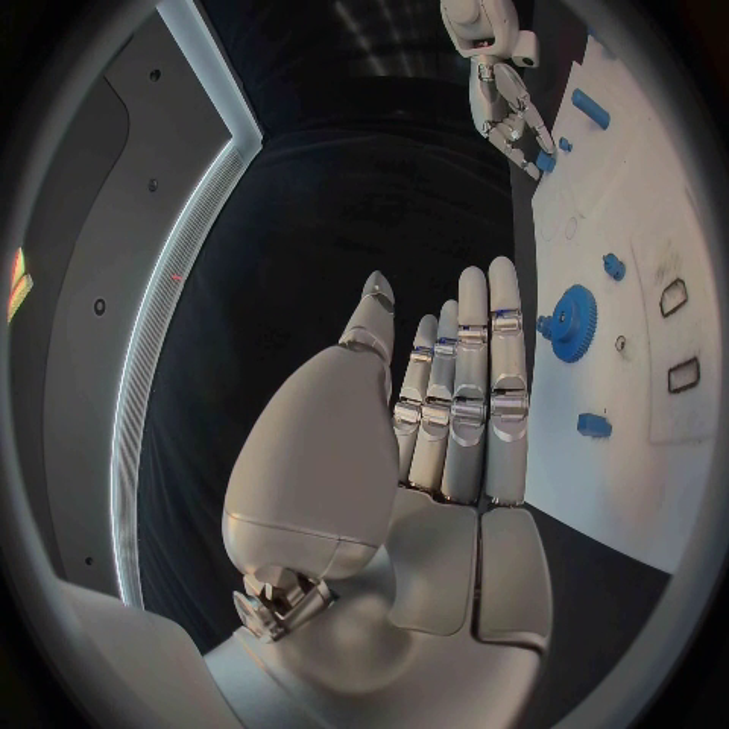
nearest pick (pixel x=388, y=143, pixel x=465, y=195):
pixel x=465, y=195
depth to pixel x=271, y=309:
65.4 centimetres
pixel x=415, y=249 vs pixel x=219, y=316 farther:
pixel x=219, y=316
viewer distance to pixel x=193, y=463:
58.8 centimetres
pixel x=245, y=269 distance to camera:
74.3 centimetres
